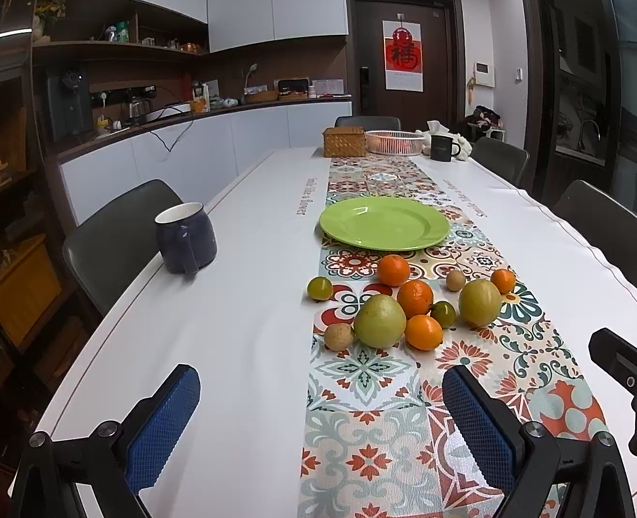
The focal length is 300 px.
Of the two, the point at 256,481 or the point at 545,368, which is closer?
the point at 256,481

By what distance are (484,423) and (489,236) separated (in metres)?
0.47

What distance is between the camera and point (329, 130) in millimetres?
1095

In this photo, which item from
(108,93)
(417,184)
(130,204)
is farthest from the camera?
(108,93)

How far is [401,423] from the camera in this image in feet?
0.64

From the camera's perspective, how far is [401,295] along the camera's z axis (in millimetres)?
290

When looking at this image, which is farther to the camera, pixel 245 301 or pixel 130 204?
pixel 130 204

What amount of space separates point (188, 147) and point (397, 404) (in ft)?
5.12

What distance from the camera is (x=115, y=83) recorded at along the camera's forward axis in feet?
3.84

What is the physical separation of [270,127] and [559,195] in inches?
88.00

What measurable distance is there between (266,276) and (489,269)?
0.31m

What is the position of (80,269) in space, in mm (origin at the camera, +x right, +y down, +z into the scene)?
(-369, 6, 348)

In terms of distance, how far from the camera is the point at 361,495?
5.83 inches

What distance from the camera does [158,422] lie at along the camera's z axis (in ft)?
0.23

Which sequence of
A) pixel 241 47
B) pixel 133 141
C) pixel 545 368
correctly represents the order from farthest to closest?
pixel 241 47, pixel 133 141, pixel 545 368

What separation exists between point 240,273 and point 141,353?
6.84 inches

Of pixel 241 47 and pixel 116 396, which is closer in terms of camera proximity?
pixel 116 396

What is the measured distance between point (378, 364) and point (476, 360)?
0.10m

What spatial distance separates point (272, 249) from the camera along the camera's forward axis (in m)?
0.45

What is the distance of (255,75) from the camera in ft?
6.58

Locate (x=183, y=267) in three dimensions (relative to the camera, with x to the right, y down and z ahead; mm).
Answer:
(-189, 9, 381)

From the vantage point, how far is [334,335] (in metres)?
0.26

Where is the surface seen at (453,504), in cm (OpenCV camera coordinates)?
(9.2, 16.2, 13.0)
